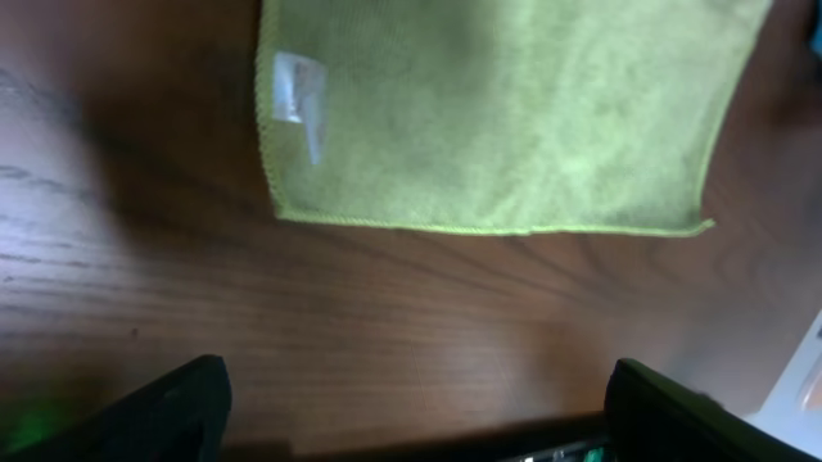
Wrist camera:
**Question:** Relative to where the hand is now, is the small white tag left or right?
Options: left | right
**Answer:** left

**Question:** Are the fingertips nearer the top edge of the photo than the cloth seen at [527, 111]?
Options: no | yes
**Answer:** no

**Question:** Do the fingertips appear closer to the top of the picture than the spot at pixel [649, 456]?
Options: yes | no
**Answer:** yes

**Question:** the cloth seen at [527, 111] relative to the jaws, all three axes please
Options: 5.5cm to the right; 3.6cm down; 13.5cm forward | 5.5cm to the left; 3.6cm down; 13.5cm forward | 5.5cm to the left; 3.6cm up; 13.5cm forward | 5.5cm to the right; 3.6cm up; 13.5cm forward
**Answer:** 5.5cm to the right; 3.6cm up; 13.5cm forward

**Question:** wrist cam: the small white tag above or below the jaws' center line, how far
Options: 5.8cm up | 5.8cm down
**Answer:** 5.8cm up

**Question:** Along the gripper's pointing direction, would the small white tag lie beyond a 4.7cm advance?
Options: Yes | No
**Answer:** Yes

